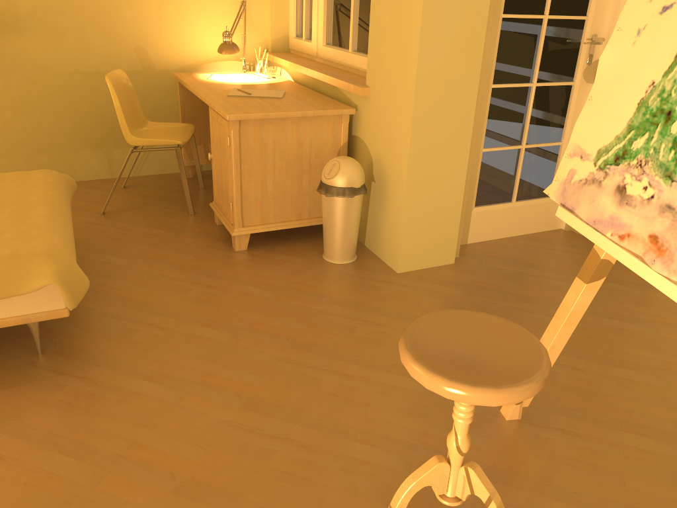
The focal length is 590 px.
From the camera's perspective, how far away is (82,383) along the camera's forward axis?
204 centimetres

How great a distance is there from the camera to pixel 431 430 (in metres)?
1.90

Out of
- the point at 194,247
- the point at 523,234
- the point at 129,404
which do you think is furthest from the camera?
the point at 523,234

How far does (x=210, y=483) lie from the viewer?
166 cm

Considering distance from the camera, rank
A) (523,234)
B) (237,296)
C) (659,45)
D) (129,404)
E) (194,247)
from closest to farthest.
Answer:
(659,45)
(129,404)
(237,296)
(194,247)
(523,234)

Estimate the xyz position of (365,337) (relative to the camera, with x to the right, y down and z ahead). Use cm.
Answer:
(11, 34, 239)

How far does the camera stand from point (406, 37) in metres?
2.56

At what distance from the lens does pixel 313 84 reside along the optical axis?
3.56 m

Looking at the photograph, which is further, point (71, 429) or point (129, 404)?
point (129, 404)

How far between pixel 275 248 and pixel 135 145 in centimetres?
105

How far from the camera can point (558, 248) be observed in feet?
10.8

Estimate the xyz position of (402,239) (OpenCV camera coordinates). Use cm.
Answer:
(31, -7, 286)

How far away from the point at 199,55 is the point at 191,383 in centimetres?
271

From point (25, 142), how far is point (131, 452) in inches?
110

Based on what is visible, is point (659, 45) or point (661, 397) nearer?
point (659, 45)

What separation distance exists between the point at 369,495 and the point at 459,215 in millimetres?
1652

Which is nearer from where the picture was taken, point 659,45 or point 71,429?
point 659,45

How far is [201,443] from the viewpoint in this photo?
1.80 meters

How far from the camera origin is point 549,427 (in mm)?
1935

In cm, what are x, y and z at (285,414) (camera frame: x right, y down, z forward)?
(-17, 53, 194)

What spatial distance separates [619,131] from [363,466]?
1179 millimetres

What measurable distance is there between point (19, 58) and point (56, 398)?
256cm

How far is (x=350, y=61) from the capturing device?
11.0 ft
